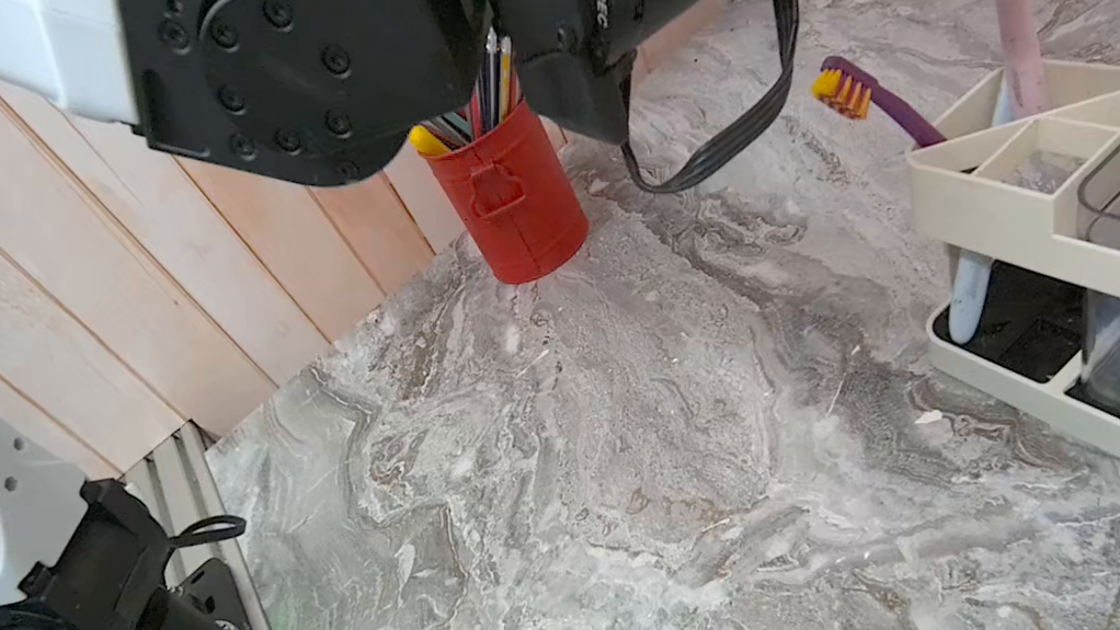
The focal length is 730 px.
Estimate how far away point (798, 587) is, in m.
0.342
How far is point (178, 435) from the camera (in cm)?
68.3
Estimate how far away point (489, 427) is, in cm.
51.1
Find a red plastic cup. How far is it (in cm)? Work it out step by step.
Pixel: (504, 179)
Edges: (481, 138), (557, 267)
Apparent size = √((557 - 481)² + (267 - 138)²) = 150 px
Real size ≈ 11.0 cm
Depth = focal length × real size / apparent size = 730 × 11.0 / 150 = 53.5 cm
